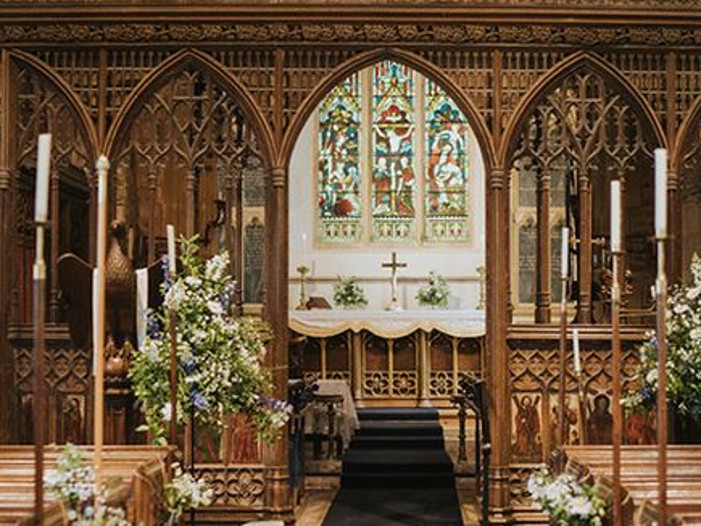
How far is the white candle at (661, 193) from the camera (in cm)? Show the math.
Edge pixels: (660, 147), (660, 240)
True size ≈ 24.8 cm
Size in pixels = 240 - 147 = 93 px
Focal length ≈ 1160 px
Depth = focal length * true size / size in pixels = 1160 * 24.8 / 93 = 309.3 cm
